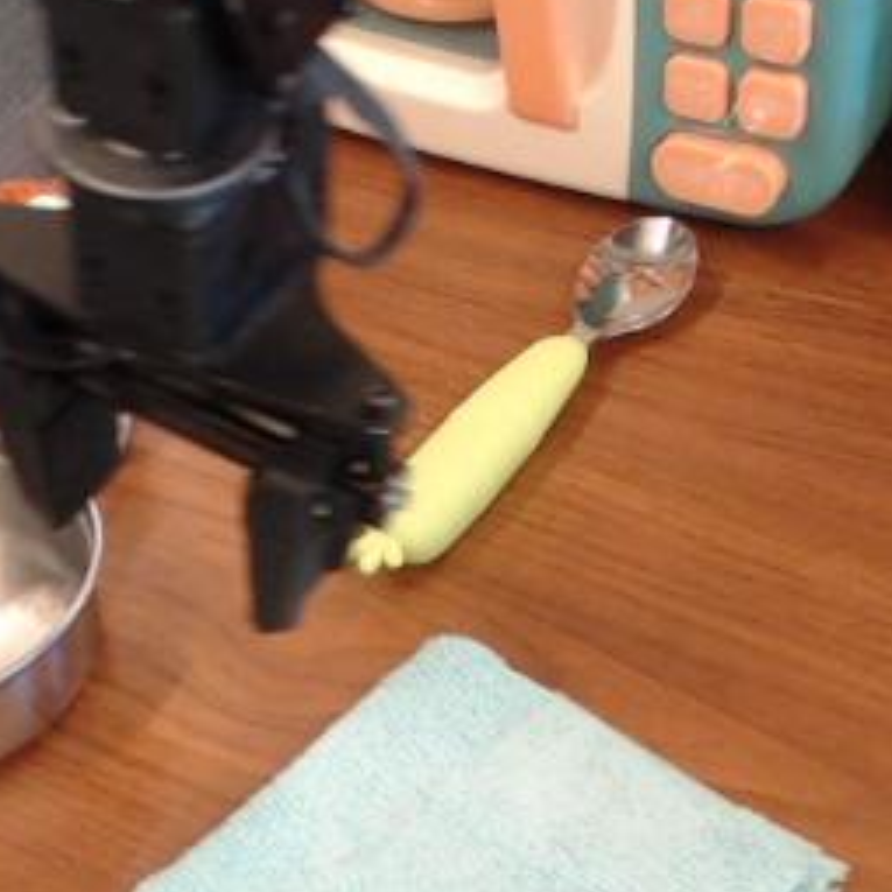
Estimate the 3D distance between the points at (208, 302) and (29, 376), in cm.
5.5
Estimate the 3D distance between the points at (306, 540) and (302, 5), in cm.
10.2
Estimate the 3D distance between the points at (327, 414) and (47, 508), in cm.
8.9
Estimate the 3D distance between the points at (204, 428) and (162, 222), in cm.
5.6
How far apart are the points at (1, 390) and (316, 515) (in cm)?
7.2
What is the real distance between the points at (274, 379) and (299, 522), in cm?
2.8
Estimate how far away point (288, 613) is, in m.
0.43
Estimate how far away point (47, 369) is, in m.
0.42
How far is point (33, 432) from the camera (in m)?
0.43
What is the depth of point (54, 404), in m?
0.43
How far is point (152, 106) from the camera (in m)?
0.35
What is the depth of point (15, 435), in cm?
43.0
